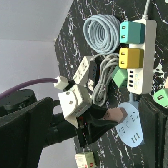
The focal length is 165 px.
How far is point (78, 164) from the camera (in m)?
0.663
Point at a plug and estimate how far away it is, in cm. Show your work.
Position in the image: (115, 114)
Endpoints: (106, 111), (126, 116)
Apparent size = sqrt((126 - 106)**2 + (116 - 111)**2) = 21 px
True size ~ 5.0 cm
Depth = focal length * true size / apparent size = 165 * 5.0 / 21 = 39.3 cm
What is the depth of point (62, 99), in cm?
27.7
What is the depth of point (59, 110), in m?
0.841
